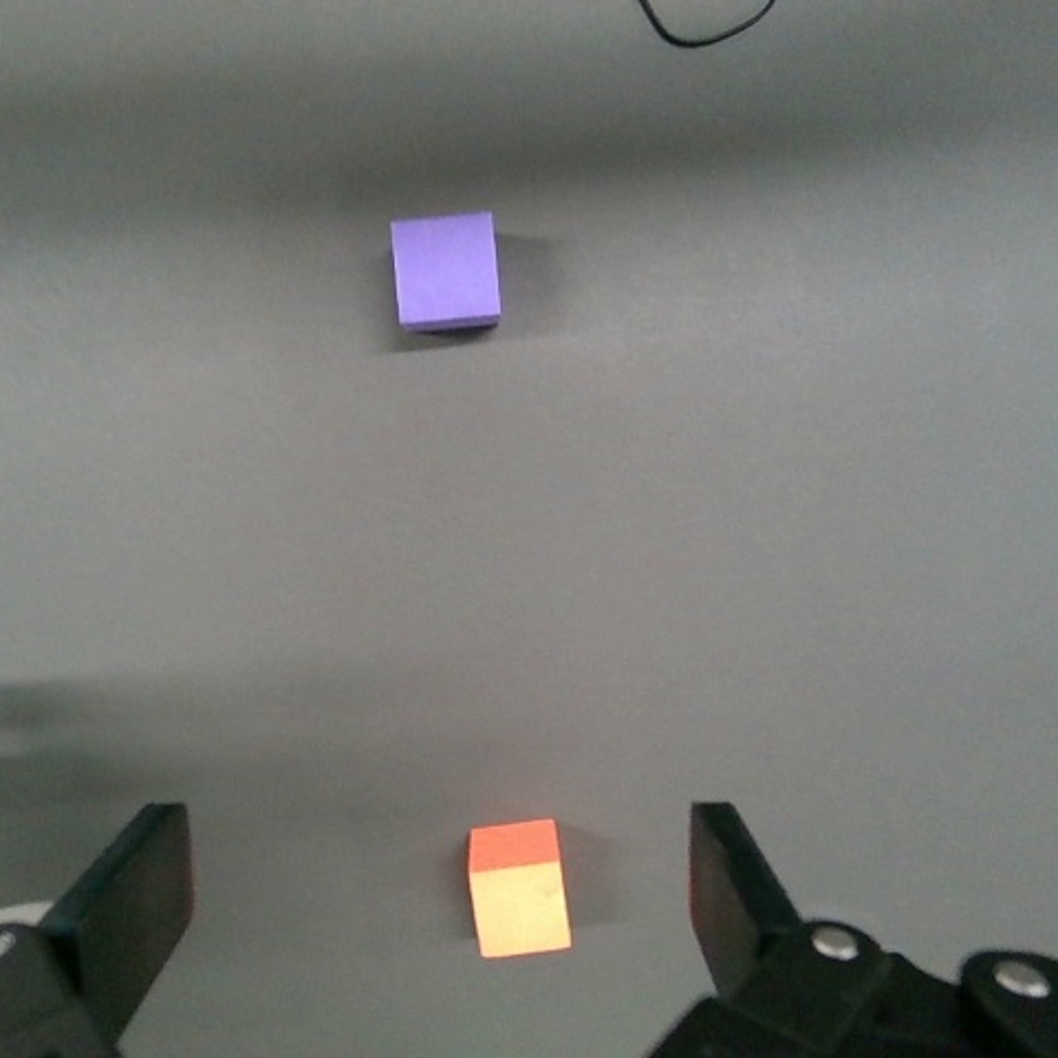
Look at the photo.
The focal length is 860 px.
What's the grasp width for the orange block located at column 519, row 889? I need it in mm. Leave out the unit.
63
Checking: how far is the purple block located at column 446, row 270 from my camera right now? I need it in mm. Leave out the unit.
514
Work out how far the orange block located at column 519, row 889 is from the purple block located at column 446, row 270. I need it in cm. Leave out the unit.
40.0
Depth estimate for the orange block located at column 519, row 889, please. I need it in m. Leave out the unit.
0.561
